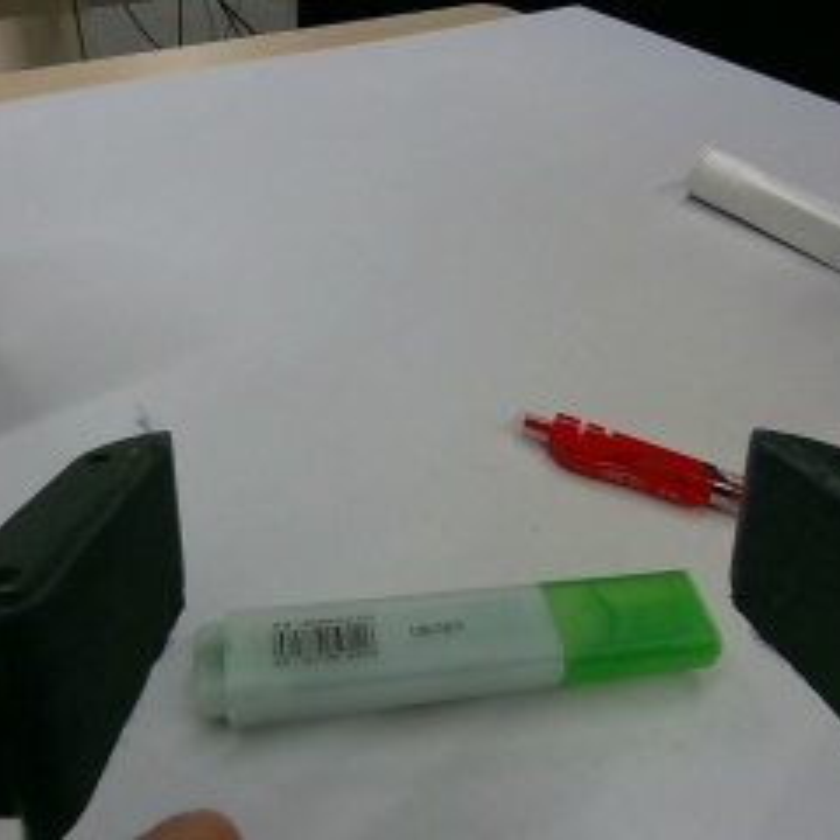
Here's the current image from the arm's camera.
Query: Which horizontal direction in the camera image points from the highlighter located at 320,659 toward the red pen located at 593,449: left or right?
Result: Right
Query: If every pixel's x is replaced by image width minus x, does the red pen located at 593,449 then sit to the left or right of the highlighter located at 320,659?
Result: Left
